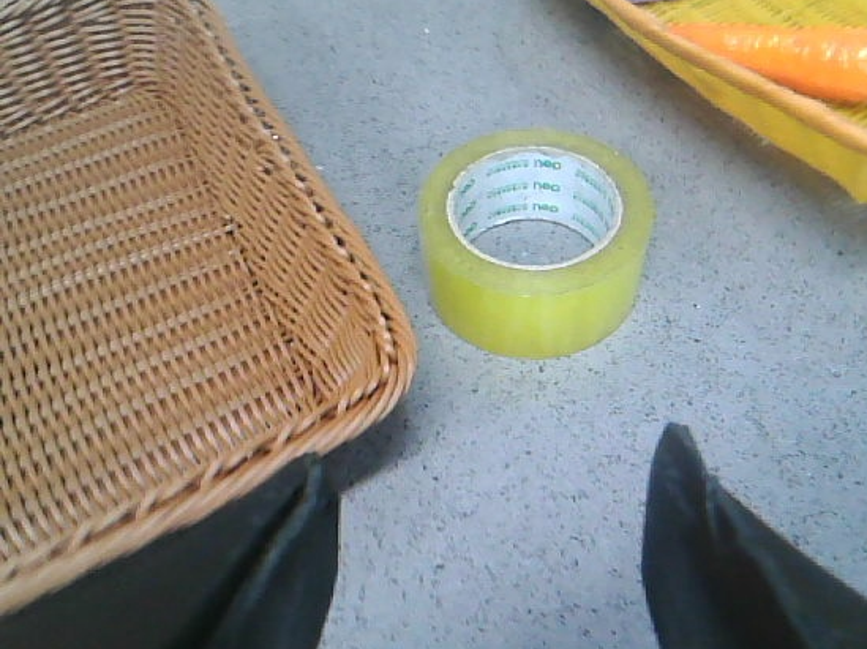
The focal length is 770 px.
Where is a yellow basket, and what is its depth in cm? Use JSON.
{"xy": [861, 146], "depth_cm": 33.5}
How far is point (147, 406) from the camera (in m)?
0.337
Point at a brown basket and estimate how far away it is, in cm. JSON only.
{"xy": [206, 327], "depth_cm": 36.0}
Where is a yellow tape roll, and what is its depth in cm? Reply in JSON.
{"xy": [534, 174], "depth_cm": 39.5}
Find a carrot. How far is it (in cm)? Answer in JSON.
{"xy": [833, 63], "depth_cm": 42.7}
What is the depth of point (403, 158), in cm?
44.9
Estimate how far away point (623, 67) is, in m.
0.497
